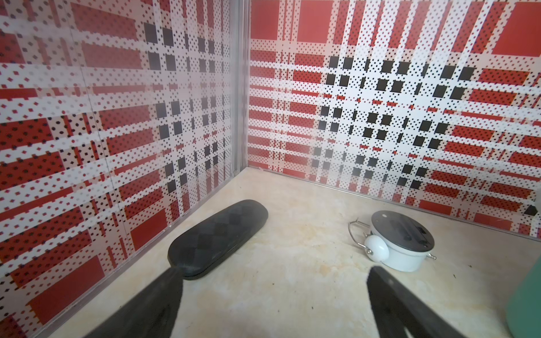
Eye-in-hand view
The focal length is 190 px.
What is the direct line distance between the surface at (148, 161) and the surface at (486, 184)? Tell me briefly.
That's roughly 69.3 cm.

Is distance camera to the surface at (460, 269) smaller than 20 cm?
no

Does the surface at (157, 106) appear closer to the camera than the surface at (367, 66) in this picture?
yes

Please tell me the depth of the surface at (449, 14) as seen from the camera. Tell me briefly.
I'd say 34.0 cm.

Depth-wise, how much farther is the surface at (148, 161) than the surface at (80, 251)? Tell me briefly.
The surface at (148, 161) is farther by 6.6 cm.

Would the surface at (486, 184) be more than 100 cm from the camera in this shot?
no

